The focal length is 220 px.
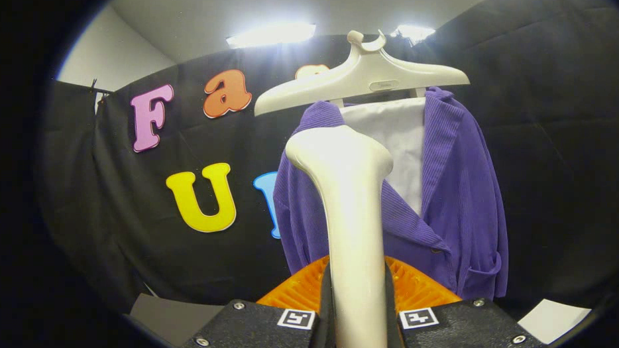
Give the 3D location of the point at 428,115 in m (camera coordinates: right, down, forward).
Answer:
(0.166, -0.096, 0.264)

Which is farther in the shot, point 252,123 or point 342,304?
point 252,123

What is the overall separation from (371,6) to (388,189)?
2.39 m

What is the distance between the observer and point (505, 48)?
15.27 inches

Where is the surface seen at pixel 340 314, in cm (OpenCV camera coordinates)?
(1.1, 8.9, 9.5)

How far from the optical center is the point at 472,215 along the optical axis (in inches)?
10.27

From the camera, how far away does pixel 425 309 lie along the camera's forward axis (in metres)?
0.06

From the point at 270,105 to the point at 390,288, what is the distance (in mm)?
296

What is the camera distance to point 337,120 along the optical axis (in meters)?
0.27

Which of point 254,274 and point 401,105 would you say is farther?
point 254,274

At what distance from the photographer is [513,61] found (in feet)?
1.24

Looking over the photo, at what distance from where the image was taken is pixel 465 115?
26.7 centimetres

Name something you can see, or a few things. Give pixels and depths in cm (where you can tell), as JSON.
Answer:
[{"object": "purple garment", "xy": [458, 195], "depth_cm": 26.3}, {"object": "white panel", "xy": [401, 142], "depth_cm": 28.3}, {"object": "pale hanger", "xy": [361, 78]}]

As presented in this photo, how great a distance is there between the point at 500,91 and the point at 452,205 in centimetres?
64.6

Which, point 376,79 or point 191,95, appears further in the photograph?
point 191,95

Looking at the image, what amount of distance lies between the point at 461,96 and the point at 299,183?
2.855 ft

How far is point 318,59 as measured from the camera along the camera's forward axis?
89.1cm

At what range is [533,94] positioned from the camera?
0.35 m
